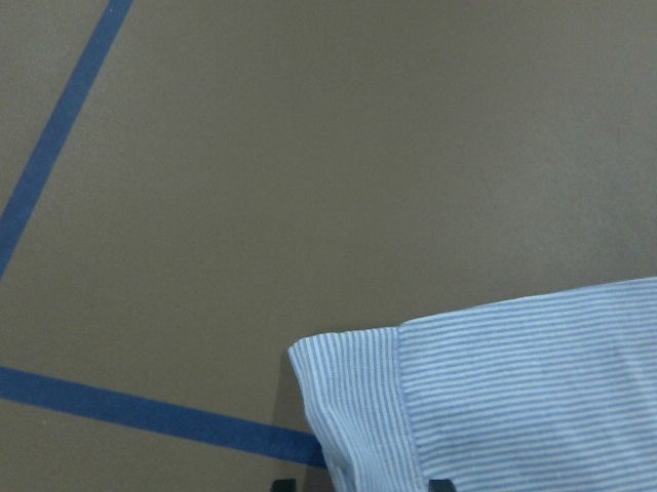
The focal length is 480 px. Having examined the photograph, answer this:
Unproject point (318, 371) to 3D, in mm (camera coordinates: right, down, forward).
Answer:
(-4, 42, 164)

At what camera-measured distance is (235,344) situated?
17.4 centimetres

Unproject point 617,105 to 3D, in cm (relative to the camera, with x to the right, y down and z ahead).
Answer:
(14.3, -7.1, 23.5)

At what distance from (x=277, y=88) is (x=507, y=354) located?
0.15 meters

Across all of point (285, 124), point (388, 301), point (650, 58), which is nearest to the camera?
point (388, 301)

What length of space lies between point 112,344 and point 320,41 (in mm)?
162

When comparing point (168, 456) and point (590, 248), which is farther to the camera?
point (590, 248)

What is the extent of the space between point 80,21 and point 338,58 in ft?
0.39

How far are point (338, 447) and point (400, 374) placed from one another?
37 millimetres

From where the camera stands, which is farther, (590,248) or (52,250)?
(590,248)

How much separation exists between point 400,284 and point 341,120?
79mm

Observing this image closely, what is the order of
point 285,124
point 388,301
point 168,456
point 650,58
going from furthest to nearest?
point 650,58, point 285,124, point 388,301, point 168,456

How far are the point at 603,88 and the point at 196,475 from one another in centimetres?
25.1

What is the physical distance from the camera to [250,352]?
0.17 metres

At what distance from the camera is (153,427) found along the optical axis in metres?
0.16

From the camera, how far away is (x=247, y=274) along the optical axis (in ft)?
0.60

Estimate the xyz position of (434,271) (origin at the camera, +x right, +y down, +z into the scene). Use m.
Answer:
(0.043, 0.009, 0.194)

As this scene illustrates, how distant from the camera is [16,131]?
193mm

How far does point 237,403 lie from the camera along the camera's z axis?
0.17 meters

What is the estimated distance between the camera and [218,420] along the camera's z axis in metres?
0.17

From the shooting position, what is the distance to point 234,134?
0.669ft

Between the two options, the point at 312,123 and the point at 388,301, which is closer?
the point at 388,301

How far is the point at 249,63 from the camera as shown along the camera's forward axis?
218 mm
